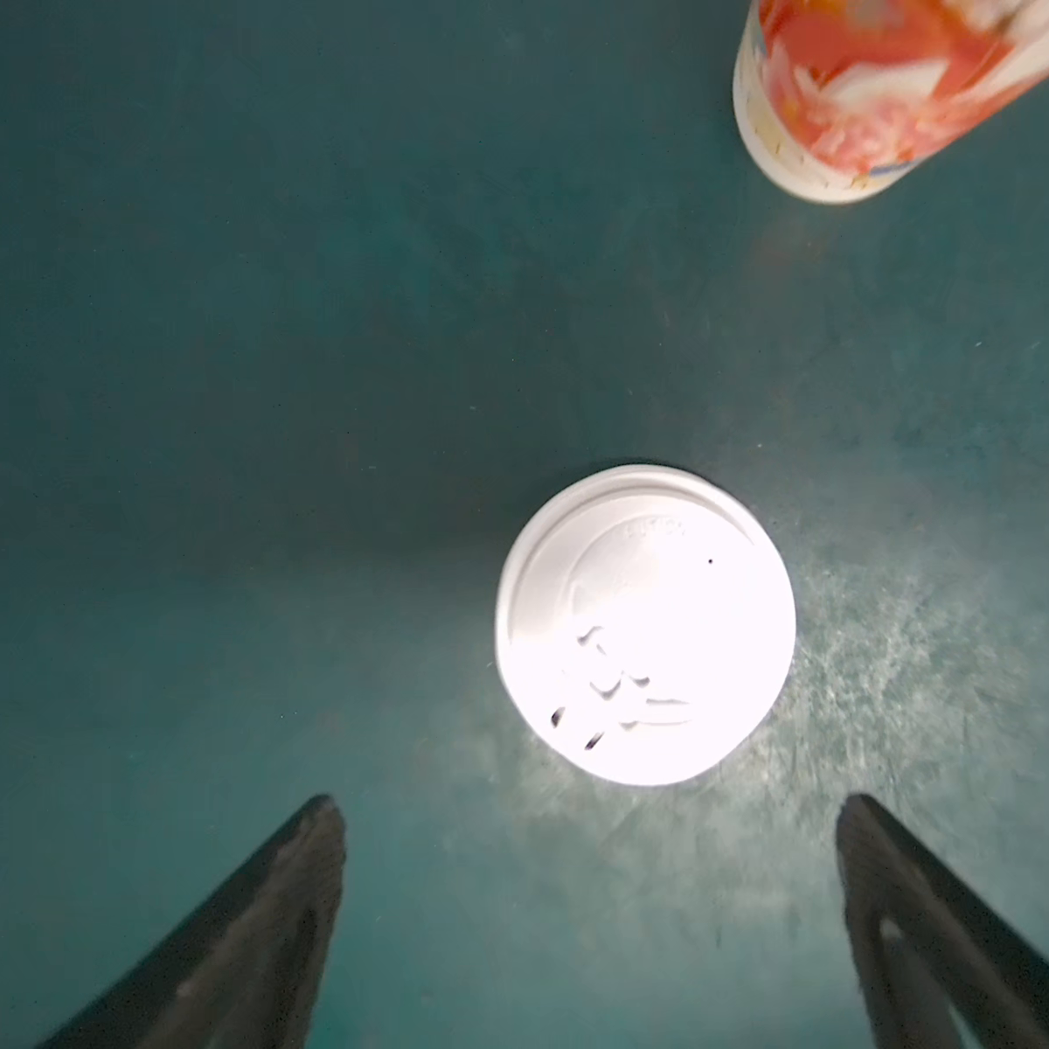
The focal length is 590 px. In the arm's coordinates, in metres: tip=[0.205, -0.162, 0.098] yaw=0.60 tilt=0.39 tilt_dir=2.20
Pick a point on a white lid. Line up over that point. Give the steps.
White lid: pixel (645, 599)
Going straight down, the gripper lands at: (591, 671)
Gap right in the picture ≈ 0.015 m
Gap up in the picture ≈ 0.020 m
Picture right, in the arm's axes = (cos(yaw), sin(yaw)) = (cos(0.60), sin(0.60)) = (0.825, 0.565)
Picture up, in the arm's axes = (-sin(yaw), cos(yaw)) = (-0.565, 0.825)
Move = gap right * picture right + gap up * picture up = 0.015 * (0.825, 0.565) + 0.020 * (-0.565, 0.825) = (0.001, 0.025) m
Target = tip + move = (0.205, -0.162) + (0.001, 0.025) = (0.206, -0.137) m
Distance to move = sqrt(0.001^2 + 0.025^2) = 0.025 m
Lined up before the move (within 0.02 m)? 0.025 >= 0.02, so no
